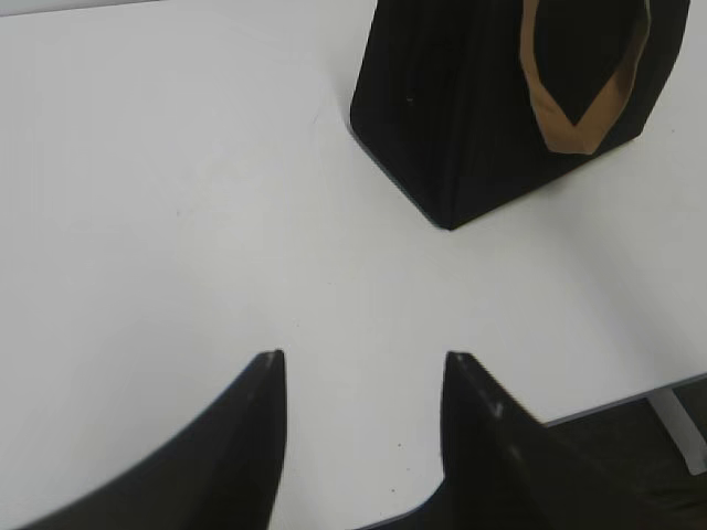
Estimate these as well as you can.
Q1. Estimate how far from the lens point (x=151, y=148) is. In inches, please. Leave out the unit.
A1. 18.4

Q2. Estimate how far from the lens point (x=312, y=398) is. In inches, please. Leave out the unit.
A2. 14.2

Q3. Estimate how far from the lens point (x=411, y=335) is. In inches, please. Leave out the unit.
A3. 15.5

Q4. Estimate how far from the lens point (x=116, y=39) is. In inches, please. Leave out the unit.
A4. 21.2

